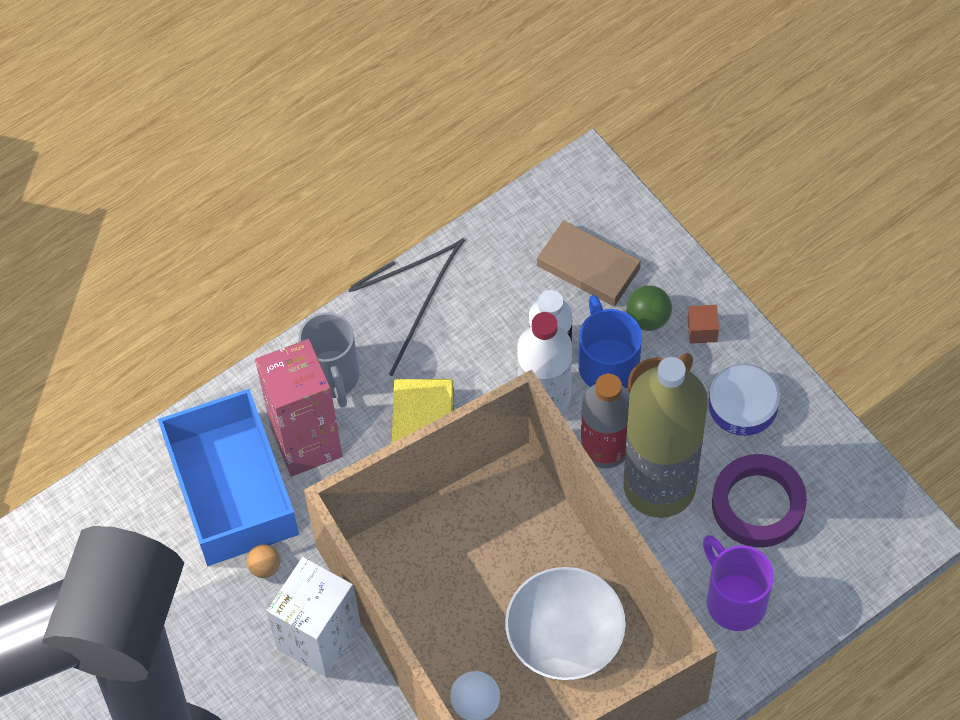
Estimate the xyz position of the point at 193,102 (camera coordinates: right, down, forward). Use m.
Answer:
(-0.483, -0.434, 4.172)

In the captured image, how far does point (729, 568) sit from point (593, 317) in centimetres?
35.0

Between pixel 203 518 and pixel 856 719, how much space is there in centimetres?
117.0

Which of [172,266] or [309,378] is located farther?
[172,266]

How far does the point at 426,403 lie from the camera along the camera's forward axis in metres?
3.001

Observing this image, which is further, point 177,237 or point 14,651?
point 177,237

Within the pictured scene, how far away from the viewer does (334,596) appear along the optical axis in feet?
9.171

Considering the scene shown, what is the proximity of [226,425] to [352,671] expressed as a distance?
356 millimetres

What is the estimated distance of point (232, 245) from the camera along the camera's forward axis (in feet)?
13.272

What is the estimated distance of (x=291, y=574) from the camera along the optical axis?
2.808m

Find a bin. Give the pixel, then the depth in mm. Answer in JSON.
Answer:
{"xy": [228, 477], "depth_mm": 3001}

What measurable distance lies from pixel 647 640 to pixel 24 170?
168.0cm

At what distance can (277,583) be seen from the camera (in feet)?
9.647

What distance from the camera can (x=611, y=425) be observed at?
113.88 inches

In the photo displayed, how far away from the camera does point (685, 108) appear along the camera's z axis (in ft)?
13.595

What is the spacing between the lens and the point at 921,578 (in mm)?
2925

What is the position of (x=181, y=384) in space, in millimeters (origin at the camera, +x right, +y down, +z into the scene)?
(-474, 39, 3933)

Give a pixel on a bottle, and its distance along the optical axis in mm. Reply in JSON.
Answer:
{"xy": [548, 357], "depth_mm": 2892}

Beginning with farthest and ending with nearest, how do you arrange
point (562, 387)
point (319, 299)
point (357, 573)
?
point (319, 299) → point (562, 387) → point (357, 573)
